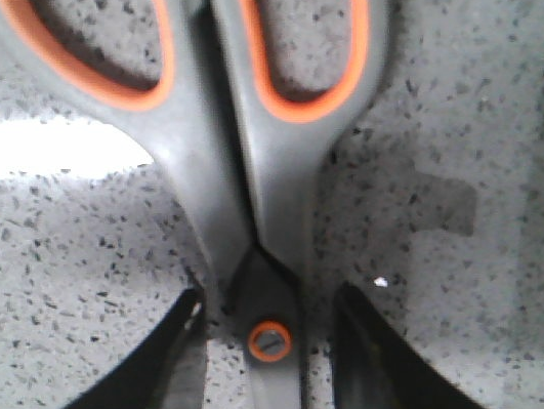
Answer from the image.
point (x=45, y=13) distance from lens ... 10.5 cm.
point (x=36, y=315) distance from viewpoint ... 13.1 cm.
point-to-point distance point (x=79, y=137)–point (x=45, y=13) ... 2.7 cm.
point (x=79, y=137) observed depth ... 11.6 cm.
